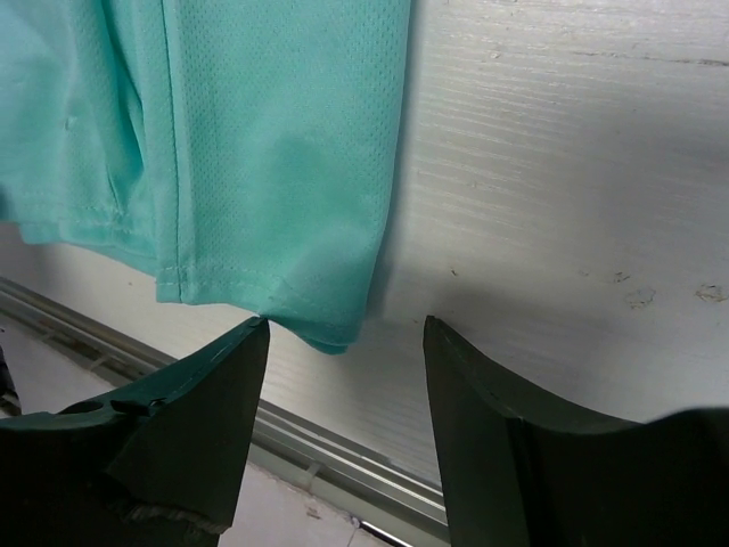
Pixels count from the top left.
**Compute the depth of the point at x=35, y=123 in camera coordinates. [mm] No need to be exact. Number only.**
192

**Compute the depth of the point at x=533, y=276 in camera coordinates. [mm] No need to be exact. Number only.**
125

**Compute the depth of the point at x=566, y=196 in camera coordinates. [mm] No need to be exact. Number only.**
113

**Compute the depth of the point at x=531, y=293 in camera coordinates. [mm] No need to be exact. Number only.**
128

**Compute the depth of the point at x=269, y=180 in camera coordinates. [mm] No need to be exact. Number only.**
149

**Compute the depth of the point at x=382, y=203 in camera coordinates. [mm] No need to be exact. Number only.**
131

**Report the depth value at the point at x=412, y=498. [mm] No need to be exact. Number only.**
189

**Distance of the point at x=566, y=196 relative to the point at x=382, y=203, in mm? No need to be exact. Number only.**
50

